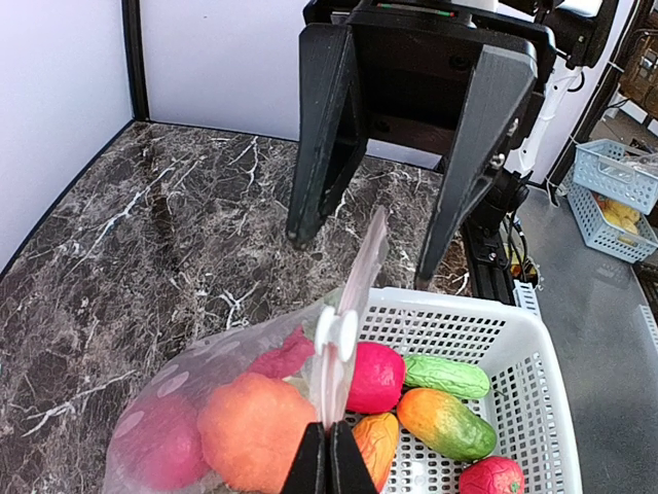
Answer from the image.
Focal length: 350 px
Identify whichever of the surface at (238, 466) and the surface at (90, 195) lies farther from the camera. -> The surface at (90, 195).
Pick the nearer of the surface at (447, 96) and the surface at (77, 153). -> The surface at (447, 96).
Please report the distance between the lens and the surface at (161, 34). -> 60.9 cm.
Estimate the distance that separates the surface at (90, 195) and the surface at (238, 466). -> 53.7 cm.
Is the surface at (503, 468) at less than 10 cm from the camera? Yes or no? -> No.
